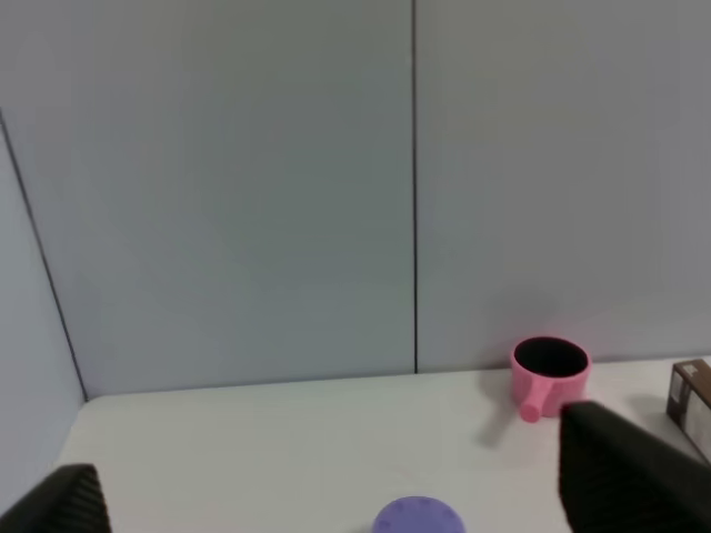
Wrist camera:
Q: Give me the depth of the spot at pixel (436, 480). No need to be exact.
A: 25 in
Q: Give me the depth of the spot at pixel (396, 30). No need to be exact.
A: 23 in
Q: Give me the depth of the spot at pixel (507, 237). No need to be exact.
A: 27 in
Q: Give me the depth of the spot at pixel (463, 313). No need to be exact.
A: 29 in
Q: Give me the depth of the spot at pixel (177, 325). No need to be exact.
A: 28 in
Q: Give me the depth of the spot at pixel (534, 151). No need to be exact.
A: 25 in
